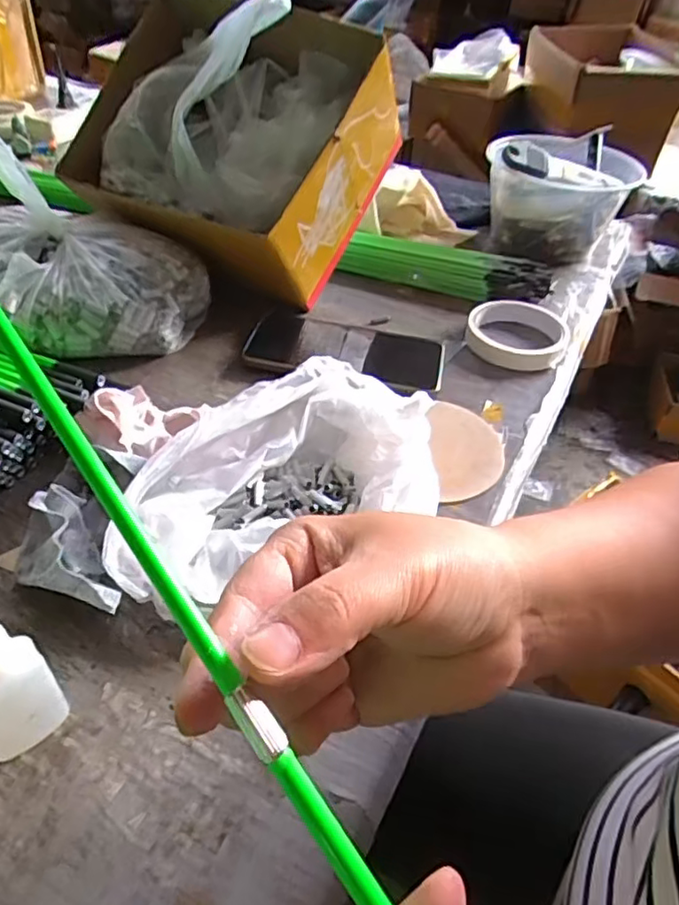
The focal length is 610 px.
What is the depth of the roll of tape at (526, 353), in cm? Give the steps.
Edges: (464, 338), (569, 338)
Physical size ≈ 9.6 cm
Size in pixels = 569 − 464 = 105 px
Depth = focal length × physical size ÷ size in pixels = 610 × 9.6 ÷ 105 = 55.8 cm
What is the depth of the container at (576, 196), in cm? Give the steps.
Edges: (489, 177), (647, 177)
Physical size ≈ 17.7 cm
Size in pixels = 647 − 489 = 158 px
Depth = focal length × physical size ÷ size in pixels = 610 × 17.7 ÷ 158 = 68.3 cm
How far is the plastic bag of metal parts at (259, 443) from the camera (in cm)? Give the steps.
Edges: (103, 542), (431, 403)
Physical size ≈ 21.8 cm
Size in pixels = √((431 − 103)² + (542 − 403)²) = 356 px
Depth = focal length × physical size ÷ size in pixels = 610 × 21.8 ÷ 356 = 37.4 cm
